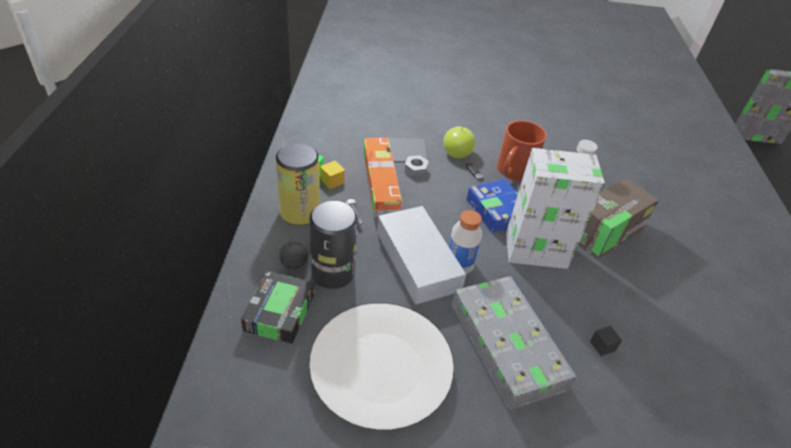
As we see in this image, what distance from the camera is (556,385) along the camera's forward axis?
2.410 feet

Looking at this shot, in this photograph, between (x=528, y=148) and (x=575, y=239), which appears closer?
(x=575, y=239)

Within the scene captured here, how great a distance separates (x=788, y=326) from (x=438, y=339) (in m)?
0.546

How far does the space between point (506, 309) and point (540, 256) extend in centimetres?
14.1

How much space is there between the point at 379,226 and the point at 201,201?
0.507m

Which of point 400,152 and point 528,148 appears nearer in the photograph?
point 528,148

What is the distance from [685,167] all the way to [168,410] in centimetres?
102.2

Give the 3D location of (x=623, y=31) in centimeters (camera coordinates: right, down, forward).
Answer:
(62.6, -52.9, 157.9)

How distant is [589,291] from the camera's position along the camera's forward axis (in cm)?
89.1

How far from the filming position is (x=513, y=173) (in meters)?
1.063

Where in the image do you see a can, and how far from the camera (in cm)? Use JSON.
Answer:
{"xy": [298, 182], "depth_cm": 87.5}

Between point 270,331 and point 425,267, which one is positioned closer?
point 270,331

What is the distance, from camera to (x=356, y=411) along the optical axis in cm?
70.5

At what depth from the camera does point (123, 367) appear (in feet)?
3.144

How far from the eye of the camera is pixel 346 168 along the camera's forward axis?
3.471 ft

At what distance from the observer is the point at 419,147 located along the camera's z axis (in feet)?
3.668

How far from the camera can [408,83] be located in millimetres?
1290

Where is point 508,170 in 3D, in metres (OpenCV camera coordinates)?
(0.207, -0.098, 1.052)
